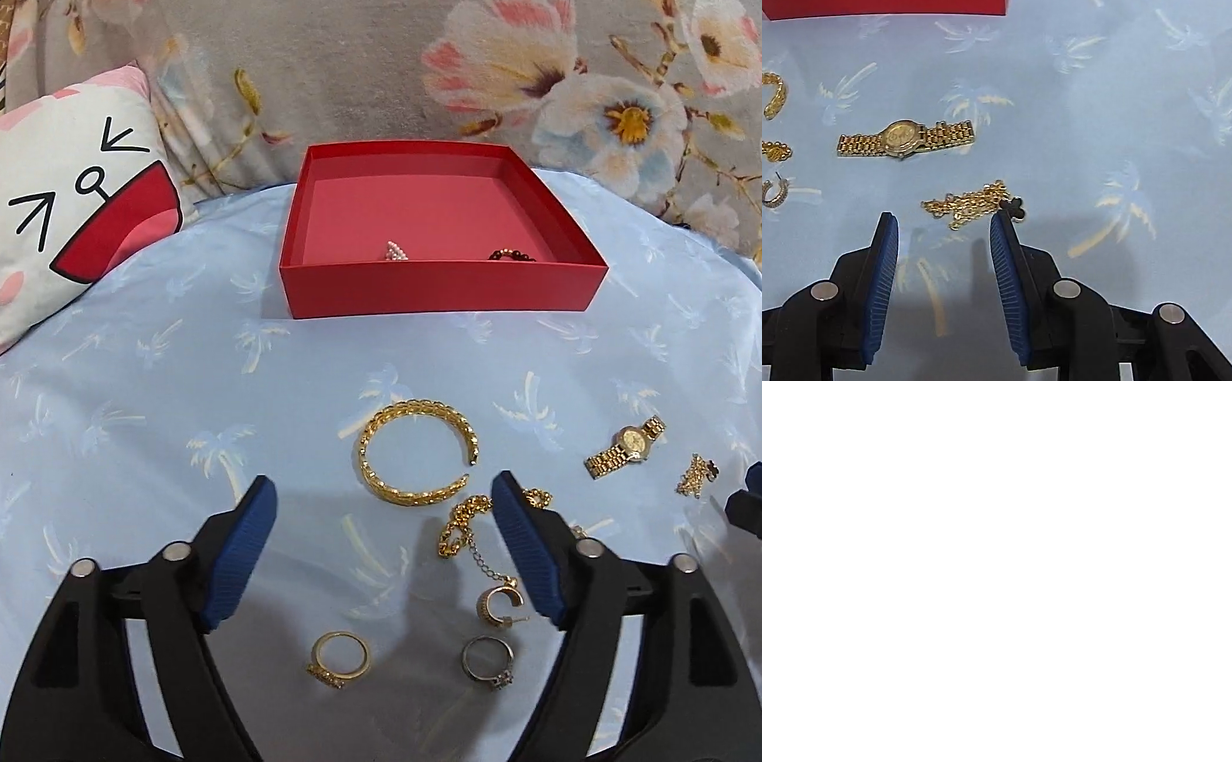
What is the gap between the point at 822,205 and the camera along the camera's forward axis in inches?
6.49

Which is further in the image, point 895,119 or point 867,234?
point 895,119

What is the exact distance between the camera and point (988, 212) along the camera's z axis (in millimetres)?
165

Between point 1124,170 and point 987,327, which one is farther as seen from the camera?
point 1124,170

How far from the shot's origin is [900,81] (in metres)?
0.214

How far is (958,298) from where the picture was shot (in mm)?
144

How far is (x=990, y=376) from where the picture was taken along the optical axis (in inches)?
5.00

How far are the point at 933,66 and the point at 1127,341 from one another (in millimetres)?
201

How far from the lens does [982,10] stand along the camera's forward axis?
247mm

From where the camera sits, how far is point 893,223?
0.371 ft

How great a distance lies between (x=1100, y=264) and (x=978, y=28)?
7.36 inches

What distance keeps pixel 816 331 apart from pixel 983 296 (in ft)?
0.288

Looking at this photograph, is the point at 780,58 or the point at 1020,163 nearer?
the point at 1020,163

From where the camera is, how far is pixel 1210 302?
138 millimetres

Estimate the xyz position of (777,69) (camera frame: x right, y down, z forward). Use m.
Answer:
(-0.168, -0.090, 0.224)

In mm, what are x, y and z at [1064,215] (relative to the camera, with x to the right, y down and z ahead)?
(32, 12, 164)

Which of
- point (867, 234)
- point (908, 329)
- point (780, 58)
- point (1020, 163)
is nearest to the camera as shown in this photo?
point (908, 329)

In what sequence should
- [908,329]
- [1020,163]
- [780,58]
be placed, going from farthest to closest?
[780,58], [1020,163], [908,329]

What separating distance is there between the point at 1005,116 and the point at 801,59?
16.8cm

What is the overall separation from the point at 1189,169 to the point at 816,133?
8.48 inches

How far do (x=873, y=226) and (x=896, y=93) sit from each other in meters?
0.090

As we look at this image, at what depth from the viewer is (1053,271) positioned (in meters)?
0.095

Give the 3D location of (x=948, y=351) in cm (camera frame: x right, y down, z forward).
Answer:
(-1.7, 6.6, 13.2)
